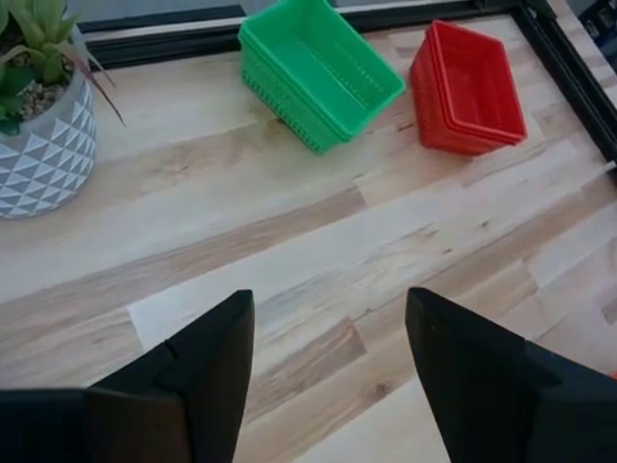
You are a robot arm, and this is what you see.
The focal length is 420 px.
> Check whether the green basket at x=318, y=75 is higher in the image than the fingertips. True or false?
True
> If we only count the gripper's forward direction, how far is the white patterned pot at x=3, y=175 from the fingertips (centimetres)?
17.0
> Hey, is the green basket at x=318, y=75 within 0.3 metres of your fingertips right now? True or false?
False
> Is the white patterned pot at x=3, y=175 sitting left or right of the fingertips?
left
